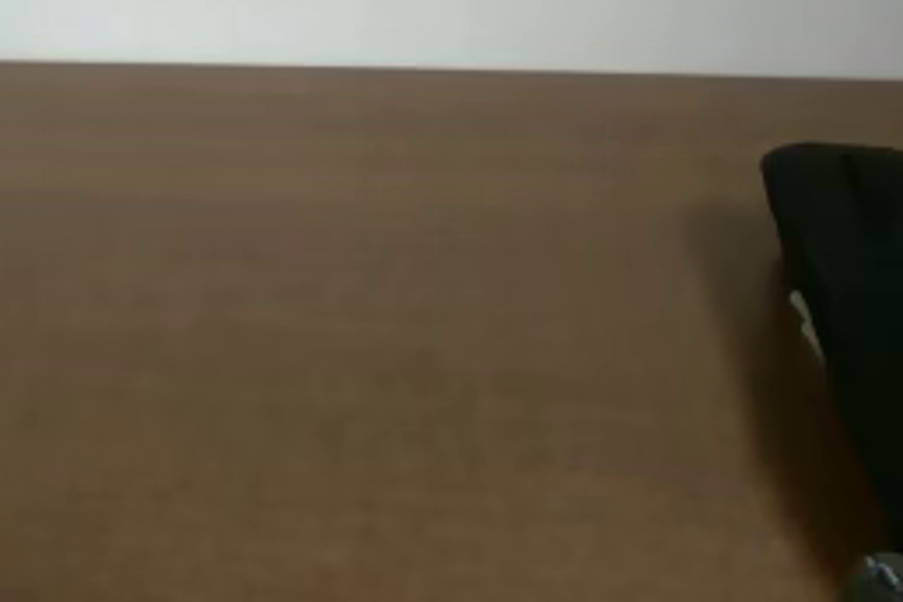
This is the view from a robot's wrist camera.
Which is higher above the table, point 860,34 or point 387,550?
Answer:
It's point 860,34.
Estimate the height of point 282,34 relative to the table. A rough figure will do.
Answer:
It's 2 cm up.
